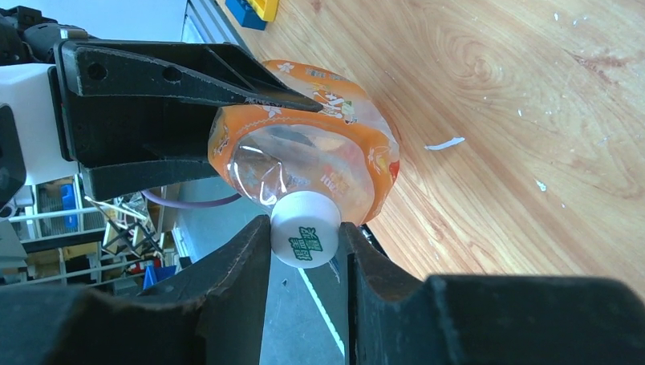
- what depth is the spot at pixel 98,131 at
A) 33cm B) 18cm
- B
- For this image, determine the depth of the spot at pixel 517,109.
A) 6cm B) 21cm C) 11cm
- B
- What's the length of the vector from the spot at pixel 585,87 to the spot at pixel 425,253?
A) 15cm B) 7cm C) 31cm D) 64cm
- A
